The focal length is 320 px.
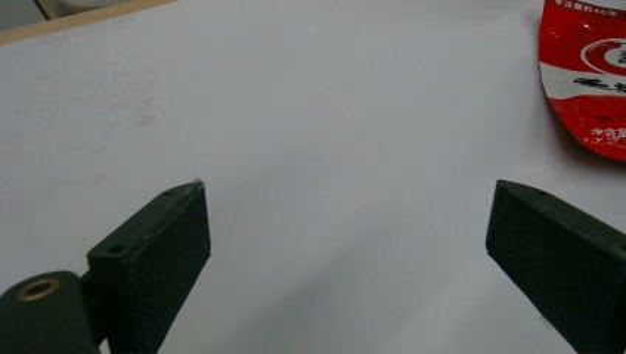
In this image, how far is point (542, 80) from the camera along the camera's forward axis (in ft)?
0.814

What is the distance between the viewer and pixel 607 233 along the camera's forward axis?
66mm

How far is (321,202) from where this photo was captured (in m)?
0.182

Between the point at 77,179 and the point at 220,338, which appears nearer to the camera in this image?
the point at 220,338

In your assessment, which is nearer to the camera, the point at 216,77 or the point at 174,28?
the point at 216,77

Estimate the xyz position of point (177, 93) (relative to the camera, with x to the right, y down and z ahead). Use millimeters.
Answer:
(-105, -65, 247)

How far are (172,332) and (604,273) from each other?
149 mm

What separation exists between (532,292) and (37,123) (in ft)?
0.981

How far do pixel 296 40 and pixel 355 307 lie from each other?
0.244 meters

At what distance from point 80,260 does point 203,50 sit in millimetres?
202

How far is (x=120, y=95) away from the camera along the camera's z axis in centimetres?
24.7

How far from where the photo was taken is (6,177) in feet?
0.639

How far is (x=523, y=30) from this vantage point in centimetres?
30.8

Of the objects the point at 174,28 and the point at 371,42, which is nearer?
the point at 371,42

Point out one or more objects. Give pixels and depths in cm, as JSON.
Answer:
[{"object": "sachet", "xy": [586, 78], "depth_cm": 25.1}]

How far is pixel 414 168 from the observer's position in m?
0.197

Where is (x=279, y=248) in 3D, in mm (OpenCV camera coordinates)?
(-17, 37, 164)

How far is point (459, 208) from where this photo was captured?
0.178 m
